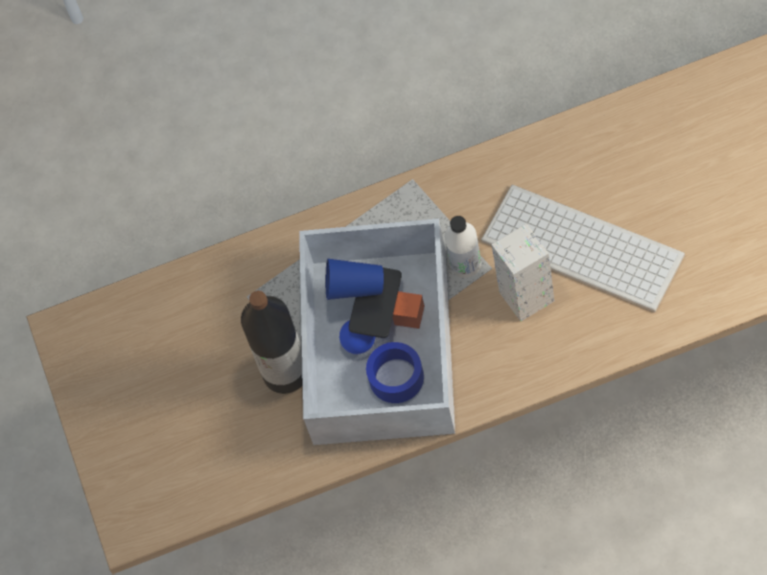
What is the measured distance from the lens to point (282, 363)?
4.205m

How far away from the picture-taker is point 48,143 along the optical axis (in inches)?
210.86

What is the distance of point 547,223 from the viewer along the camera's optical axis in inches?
172.98

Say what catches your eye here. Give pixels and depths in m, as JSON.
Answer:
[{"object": "ball", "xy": [355, 340], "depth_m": 4.281}, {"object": "bottle", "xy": [462, 247], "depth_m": 4.276}]

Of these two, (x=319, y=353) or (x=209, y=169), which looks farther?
(x=209, y=169)

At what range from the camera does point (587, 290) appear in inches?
170.88

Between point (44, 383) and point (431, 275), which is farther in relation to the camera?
point (44, 383)

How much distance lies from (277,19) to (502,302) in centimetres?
134.7

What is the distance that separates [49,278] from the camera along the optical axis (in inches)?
204.60

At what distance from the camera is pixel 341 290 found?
4.260 meters

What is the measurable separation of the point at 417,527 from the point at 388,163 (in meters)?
0.871

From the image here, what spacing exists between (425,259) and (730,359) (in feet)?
2.791

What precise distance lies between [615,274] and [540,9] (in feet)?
3.943

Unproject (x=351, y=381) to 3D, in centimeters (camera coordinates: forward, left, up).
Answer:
(430.9, 5.9, -17.4)

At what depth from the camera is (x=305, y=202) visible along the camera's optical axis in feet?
17.078

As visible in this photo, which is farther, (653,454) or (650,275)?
(653,454)

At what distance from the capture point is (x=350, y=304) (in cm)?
438.1

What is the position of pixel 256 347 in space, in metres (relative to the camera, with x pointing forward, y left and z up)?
(4.151, 0.226, -0.106)
